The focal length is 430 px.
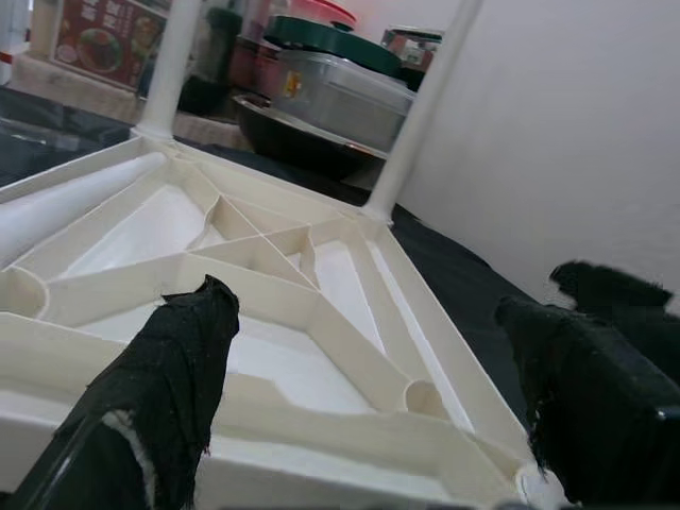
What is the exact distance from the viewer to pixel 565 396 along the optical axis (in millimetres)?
77

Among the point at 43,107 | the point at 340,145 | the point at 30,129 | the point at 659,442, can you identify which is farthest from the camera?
the point at 340,145

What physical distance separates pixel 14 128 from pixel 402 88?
0.68 m

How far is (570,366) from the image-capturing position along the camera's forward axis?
0.250ft

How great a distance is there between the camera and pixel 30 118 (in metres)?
0.55

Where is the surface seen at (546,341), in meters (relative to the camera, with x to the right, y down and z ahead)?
(0.040, 0.017, 0.084)

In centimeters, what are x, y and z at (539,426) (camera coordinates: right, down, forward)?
(3.8, 3.3, 8.2)

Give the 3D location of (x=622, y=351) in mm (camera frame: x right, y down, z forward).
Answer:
(47, 16, 71)

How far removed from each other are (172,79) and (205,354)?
0.60 metres

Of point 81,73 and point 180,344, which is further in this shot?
point 81,73

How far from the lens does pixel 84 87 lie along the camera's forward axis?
97.8 centimetres

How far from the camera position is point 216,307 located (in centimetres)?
9.2

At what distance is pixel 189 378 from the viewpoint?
7.3 centimetres

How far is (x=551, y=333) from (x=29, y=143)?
0.54 metres

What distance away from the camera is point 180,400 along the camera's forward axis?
0.07 metres

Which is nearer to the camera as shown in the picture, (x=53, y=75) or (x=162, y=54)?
(x=162, y=54)

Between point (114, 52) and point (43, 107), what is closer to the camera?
point (43, 107)

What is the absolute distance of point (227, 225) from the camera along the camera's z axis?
1.163 feet

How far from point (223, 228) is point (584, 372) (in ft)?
1.04

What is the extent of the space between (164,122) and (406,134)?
0.33m

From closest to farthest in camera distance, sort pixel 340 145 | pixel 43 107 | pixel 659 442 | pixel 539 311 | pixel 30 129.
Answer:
pixel 659 442
pixel 539 311
pixel 30 129
pixel 43 107
pixel 340 145

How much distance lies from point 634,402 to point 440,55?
58.5 centimetres

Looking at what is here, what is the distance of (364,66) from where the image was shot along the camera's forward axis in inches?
35.06
